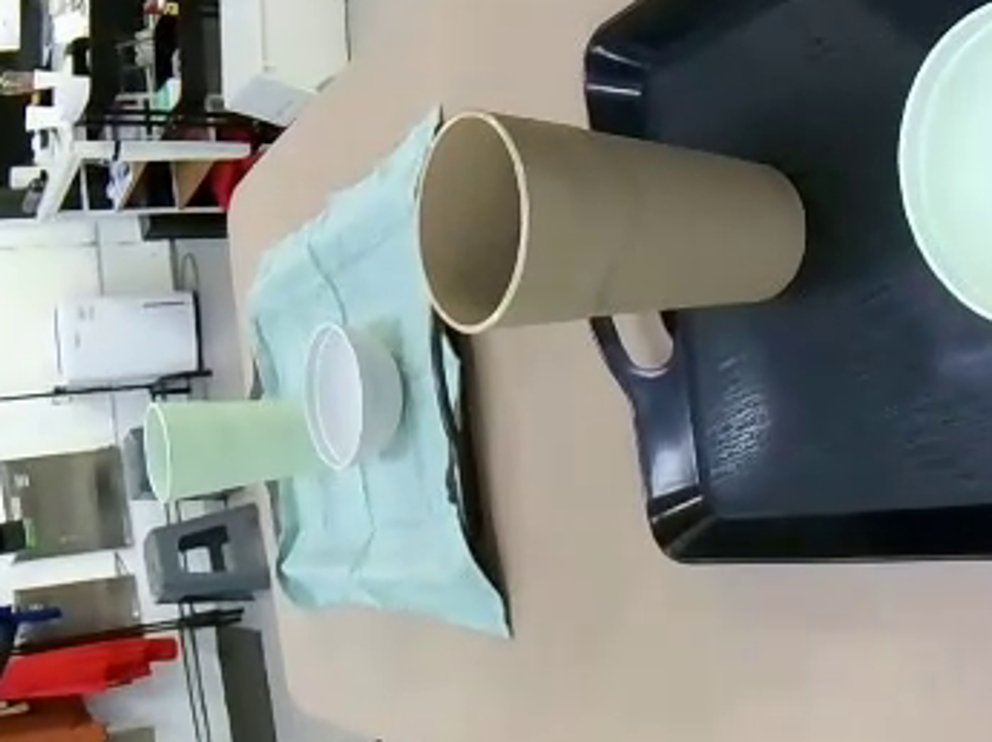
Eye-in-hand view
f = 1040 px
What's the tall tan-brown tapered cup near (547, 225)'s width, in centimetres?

My estimate is 7.0 cm.

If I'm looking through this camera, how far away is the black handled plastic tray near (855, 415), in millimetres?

I'd say 436 mm.

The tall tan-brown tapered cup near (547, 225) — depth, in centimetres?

36.0 cm, roughly.

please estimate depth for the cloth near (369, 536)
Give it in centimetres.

87.9 cm.

